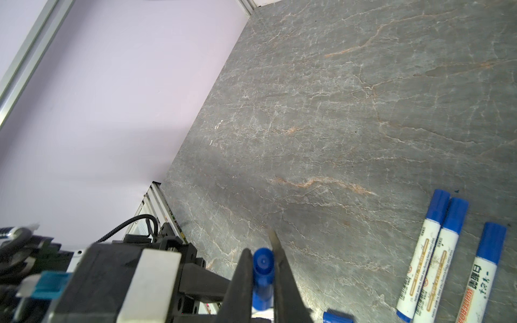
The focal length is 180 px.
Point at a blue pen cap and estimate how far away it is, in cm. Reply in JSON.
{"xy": [439, 204], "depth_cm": 20.2}
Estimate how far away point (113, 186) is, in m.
0.607
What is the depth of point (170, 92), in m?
0.607
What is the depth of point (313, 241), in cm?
27.8
